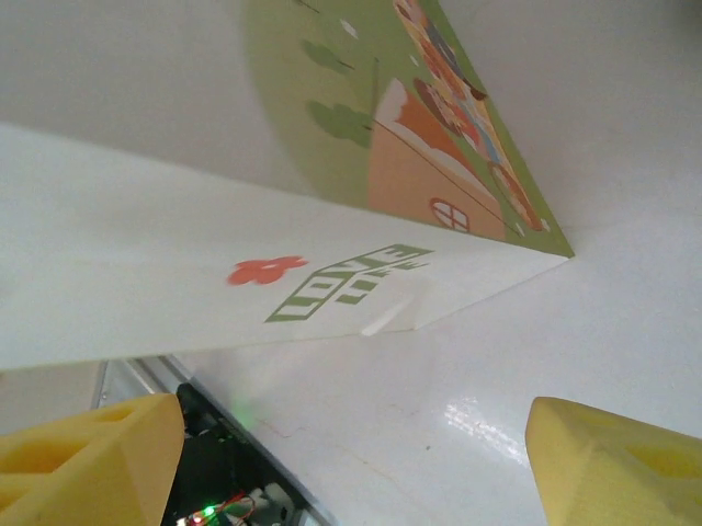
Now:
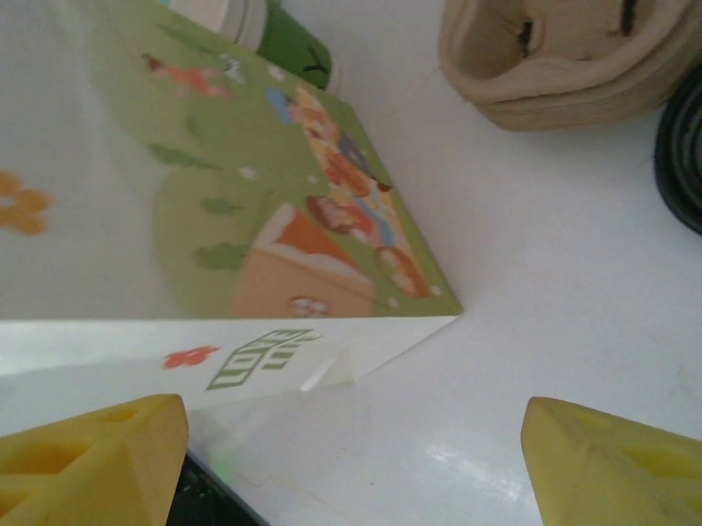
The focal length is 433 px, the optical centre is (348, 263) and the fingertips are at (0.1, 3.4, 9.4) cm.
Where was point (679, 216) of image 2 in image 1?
out of view
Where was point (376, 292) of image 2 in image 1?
[502, 213]
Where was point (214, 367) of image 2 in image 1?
[285, 291]
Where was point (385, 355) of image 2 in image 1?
[465, 301]
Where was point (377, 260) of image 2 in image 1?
[493, 176]
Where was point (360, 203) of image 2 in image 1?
[461, 105]
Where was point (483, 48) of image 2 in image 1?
out of view
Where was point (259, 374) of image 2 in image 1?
[329, 307]
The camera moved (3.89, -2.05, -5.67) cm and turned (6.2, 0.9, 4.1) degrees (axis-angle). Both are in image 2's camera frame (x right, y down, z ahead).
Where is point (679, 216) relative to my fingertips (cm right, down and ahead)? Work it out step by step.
In image 1: out of view, so can't triangulate
Estimated depth ≈ 18.8 cm
Right of the camera ≈ 14.6 cm
Down from the camera ≈ -2.1 cm
From the fingertips = (right, down, depth) - fingertips = (14.6, -2.1, 18.8) - (0.1, 3.4, 9.4) = (14.5, -5.5, 9.4) cm
Would closing now pinch that exact spot? no
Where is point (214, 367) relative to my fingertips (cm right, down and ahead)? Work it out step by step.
In image 1: (285, 291)
Lens distortion: small
Corrected for the turn = (285, 291) rotated by (-6.2, -0.9, -4.1) degrees = (281, 343)
Shift in x = 281 - 214 = 67 px
Pixels from centre = 281 - 348 = -67 px
Depth = (focal length · move right - pixels from centre · move ahead) / shift = (433 · 3.89 - (-67) · (-5.67)) / 67 = (1684.37 - 379.89) / 67 = 1304.48 / 67 = 19.5 cm
Right of the camera = (x - centre x) · depth / focal length = (214 - 348) · 19.5 / 433 = -6.0 cm
Down from the camera = (y - centre y) · depth / focal length = (367 - 263) · 19.5 / 433 = 4.7 cm
From the fingertips = (right, down, depth) - fingertips = (-6.0, 4.7, 19.5) - (0.1, 3.4, 9.4) = (-6.1, 1.3, 10.1) cm
Would closing now pinch that exact spot? no
